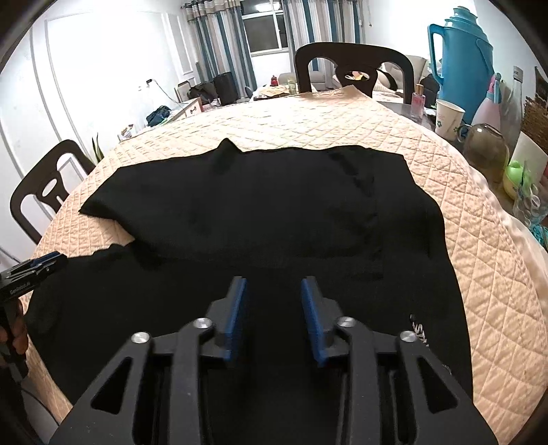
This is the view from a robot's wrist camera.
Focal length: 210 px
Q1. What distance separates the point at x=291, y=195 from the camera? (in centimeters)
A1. 21.0cm

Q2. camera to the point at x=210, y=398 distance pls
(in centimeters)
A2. 9.8cm

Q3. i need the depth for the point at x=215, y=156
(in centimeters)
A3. 27.8cm

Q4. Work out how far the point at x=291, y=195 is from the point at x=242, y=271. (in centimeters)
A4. 9.3cm

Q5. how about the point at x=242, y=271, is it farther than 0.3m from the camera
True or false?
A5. False

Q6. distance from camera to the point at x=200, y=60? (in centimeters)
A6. 288.5cm

